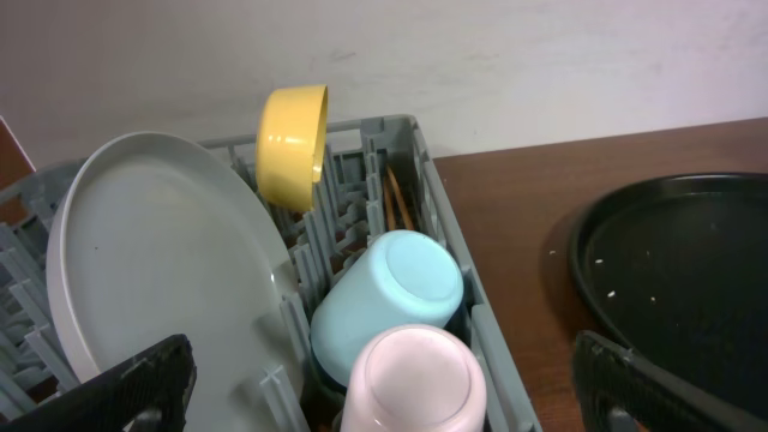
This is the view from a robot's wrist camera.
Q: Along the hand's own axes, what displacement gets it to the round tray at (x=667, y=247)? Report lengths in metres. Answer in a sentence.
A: Shift 0.266 meters to the right, 0.113 meters down and 0.242 meters forward.
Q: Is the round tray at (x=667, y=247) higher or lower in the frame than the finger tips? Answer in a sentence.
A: In the frame, the round tray at (x=667, y=247) appears higher than the finger tips.
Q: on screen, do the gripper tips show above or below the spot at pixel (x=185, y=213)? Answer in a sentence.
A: The gripper tips appear below the spot at pixel (x=185, y=213) in the image.
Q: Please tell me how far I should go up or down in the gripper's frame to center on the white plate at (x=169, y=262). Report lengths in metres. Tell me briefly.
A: Go 0.048 meters down.
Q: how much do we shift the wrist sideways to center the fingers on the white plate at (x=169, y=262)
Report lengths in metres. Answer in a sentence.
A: The sideways correction needed to align the end effector with the white plate is 0.121 meters to the left.
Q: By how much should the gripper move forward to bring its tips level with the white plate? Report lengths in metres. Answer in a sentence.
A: To be level with the white plate, the gripper must still advance 0.115 meters.
